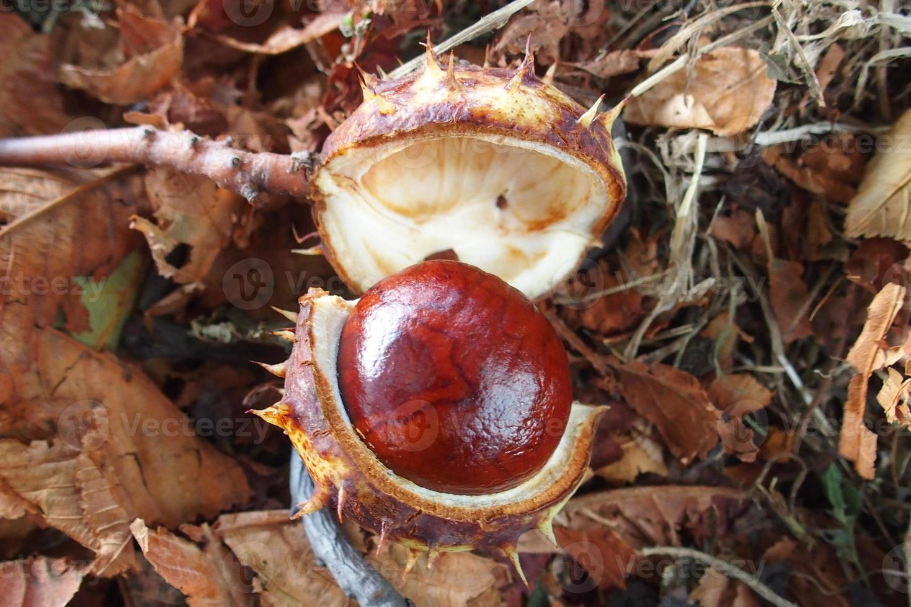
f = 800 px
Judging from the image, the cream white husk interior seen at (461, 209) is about 4.7 cm long.
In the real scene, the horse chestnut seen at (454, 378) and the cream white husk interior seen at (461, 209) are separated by 4.4 cm, point to point.
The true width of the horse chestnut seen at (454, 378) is 3.2 cm.
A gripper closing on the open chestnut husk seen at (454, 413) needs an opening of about 4.2 cm.
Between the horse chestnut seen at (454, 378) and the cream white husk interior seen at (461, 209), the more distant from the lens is the cream white husk interior.
